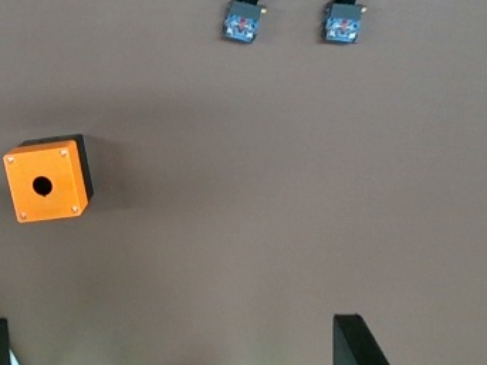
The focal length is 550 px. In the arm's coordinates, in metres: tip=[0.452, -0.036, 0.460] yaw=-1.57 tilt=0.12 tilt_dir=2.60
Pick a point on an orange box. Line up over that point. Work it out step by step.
Orange box: pixel (48, 173)
Where the gripper would land: (218, 89)
Gap right in the image ≈ -0.179 m
Gap up in the image ≈ -0.080 m
Image right, in the arm's axes = (cos(yaw), sin(yaw)) = (cos(-1.57), sin(-1.57)) = (0.001, -1.000)
Image up, in the arm's axes = (-sin(yaw), cos(yaw)) = (1.000, 0.001)
Move = gap right · image right + gap up · image up = -0.179 · (0.001, -1.000) + (-0.080) · (1.000, 0.001) = (-0.080, 0.179) m
Target = tip + move = (0.452, -0.036) + (-0.080, 0.179) = (0.372, 0.143) m
Length of the move = √((-0.080)² + 0.179²) = 0.196 m
Lined up before the move (within 0.02 m)? 0.196 ≥ 0.02, so no
